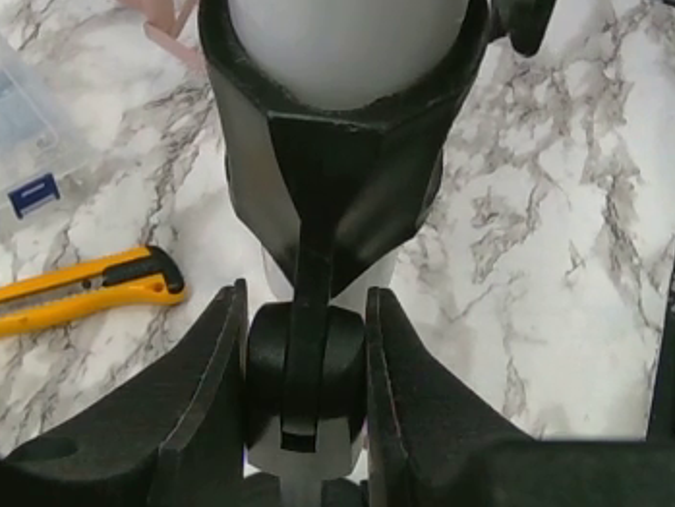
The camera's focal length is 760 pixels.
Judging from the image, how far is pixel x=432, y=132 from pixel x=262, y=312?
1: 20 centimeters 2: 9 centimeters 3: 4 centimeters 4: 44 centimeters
3
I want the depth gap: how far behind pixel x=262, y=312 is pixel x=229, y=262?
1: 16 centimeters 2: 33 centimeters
2
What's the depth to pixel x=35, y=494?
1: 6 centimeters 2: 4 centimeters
2
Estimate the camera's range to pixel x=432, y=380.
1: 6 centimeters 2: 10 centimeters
2
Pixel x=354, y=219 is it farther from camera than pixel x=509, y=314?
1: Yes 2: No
2
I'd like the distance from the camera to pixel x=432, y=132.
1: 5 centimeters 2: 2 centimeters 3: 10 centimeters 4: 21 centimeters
3
